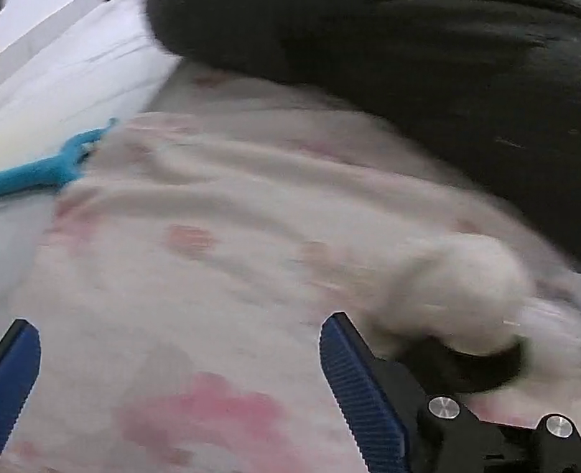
Looking at this photo, what's the depth of the point at <554, 236>, in centimetres? 27.1 centimeters.
I need to know which is nearer the camera, the point at <264, 402> or the point at <360, 152>. The point at <264, 402>.
distance from the point at <554, 236> to the point at <268, 447>, in centimetres? 23.6 centimeters.
Which of the point at <339, 70> and the point at <43, 341> is at the front, depth-wise? The point at <43, 341>.
From the camera's point of view, is the point at <268, 447> more than 9.5 centimeters away? Yes.
